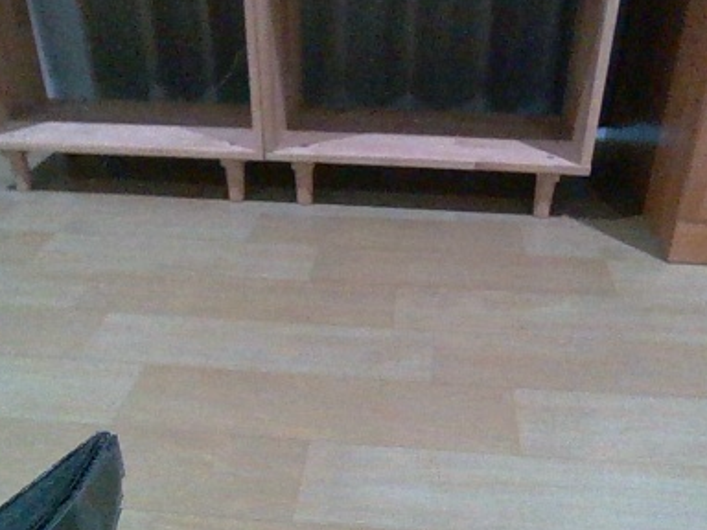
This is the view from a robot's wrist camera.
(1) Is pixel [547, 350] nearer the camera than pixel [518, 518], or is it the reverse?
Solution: pixel [518, 518]
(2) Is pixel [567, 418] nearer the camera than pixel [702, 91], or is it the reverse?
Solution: pixel [567, 418]
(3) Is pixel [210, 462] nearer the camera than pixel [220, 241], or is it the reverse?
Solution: pixel [210, 462]
